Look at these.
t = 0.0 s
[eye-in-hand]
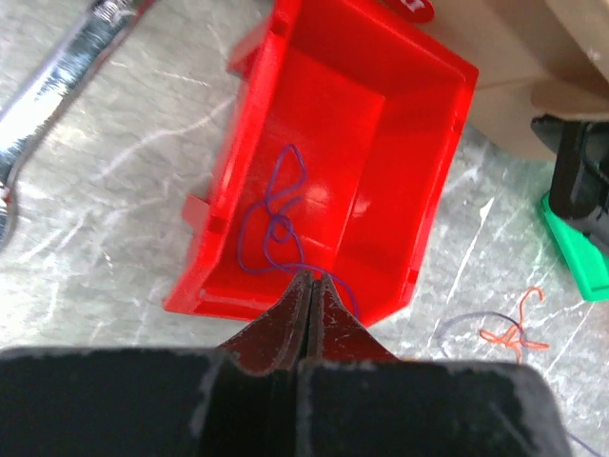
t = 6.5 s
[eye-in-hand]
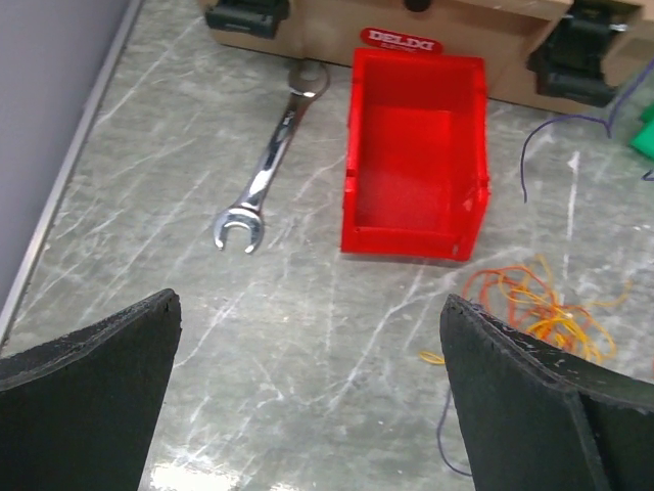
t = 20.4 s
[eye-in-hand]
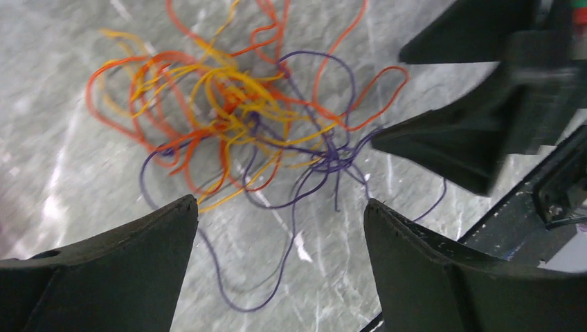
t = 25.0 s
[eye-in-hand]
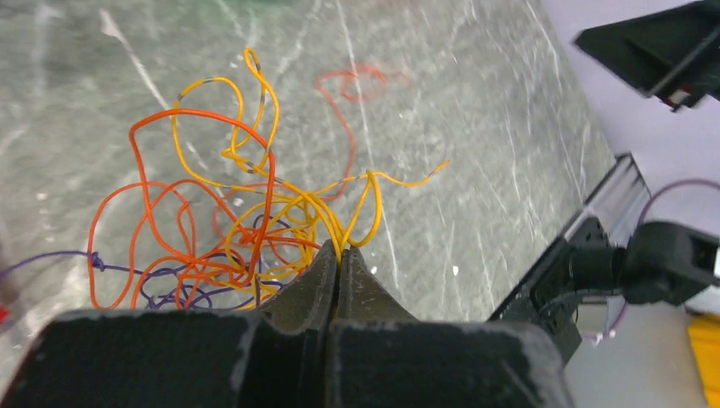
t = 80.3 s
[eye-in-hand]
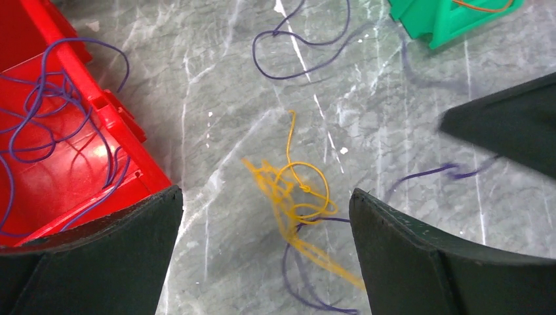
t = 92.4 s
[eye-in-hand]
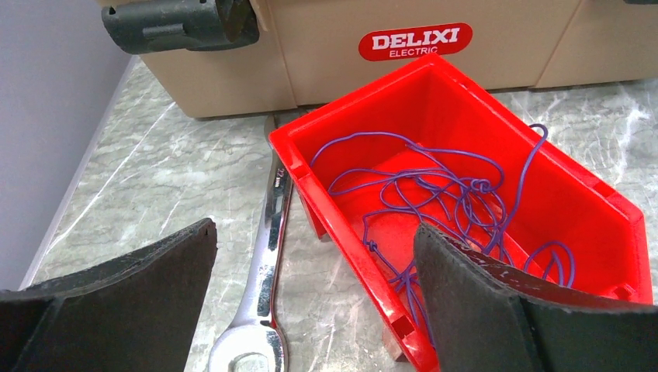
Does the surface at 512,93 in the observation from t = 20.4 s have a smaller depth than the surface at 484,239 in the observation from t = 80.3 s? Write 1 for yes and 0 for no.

1

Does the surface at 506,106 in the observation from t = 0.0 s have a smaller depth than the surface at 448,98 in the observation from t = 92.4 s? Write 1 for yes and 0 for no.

0

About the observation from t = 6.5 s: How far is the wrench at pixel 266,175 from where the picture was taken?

17.7 inches.

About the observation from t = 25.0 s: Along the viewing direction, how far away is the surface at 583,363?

19.4 inches.

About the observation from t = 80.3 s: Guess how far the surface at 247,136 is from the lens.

10.2 inches.

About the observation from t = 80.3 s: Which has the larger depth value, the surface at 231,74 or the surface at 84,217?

The surface at 231,74.

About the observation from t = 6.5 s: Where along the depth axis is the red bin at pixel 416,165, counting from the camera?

18.0 inches.

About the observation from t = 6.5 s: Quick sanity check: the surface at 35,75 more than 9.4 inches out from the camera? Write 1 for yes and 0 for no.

1

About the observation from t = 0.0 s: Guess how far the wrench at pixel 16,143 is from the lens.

8.3 inches.

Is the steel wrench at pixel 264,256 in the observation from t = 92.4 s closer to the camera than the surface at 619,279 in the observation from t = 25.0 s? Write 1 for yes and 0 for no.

1

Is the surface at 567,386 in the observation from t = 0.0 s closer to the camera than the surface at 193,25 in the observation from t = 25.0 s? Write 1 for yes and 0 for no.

0

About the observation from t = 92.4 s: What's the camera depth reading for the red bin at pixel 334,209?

6.6 inches.

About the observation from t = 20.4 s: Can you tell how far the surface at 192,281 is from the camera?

9.1 inches.

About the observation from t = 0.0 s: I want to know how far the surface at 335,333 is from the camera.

3.4 inches.

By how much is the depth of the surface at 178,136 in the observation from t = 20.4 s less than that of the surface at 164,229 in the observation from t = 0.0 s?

1.5 inches.

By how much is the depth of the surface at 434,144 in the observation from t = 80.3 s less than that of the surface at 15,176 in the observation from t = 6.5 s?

5.8 inches.

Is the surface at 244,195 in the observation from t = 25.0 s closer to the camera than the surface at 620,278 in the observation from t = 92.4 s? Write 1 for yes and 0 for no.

0

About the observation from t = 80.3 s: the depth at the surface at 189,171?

9.6 inches.

